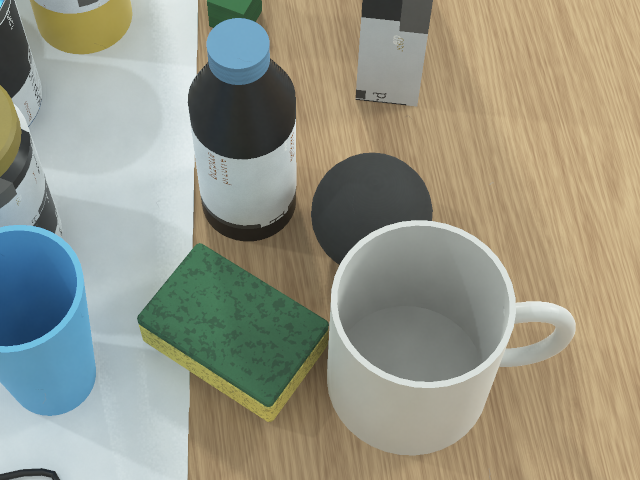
How far is the sponge located at (234, 331) from where the picture was taken? Use a full sentence.
=> Measured from the camera, the sponge located at (234, 331) is 65.1 cm away.
Along the viewing direction, how far away is the cup located at (35, 310)? Use a full sentence.
=> Along the camera's viewing axis, the cup located at (35, 310) is 64.8 cm out.
I wonder if the spot at (16, 269) is further away from the camera than the spot at (54, 123). (yes/no)
=> no
need distance the sponge located at (234, 331) to the bottle located at (244, 134)
Use a full sentence.
=> Between the sponge located at (234, 331) and the bottle located at (244, 134), the distance is 10.6 cm.
